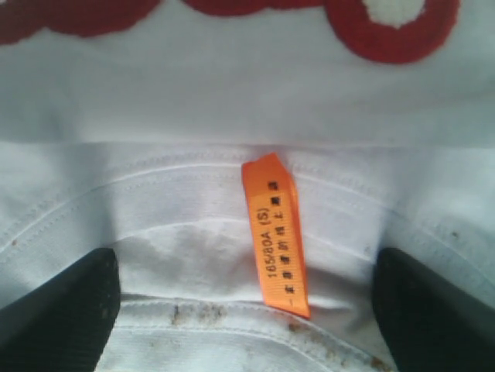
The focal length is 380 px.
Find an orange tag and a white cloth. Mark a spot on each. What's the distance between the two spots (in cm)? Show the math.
Orange tag: pixel (271, 190), depth ≈ 10.4 cm
White cloth: pixel (165, 204), depth ≈ 11.7 cm
Gap across the image ≈ 3.2 cm
Depth gap = 11.7 - 10.4 = 1.3 cm
Distance = sqrt(gap across the image^2 + depth gap^2) = sqrt(3.2^2 + 1.3^2) = 3.5 cm
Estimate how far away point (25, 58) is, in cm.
11.2
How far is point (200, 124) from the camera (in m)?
0.111
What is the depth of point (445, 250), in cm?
11.2
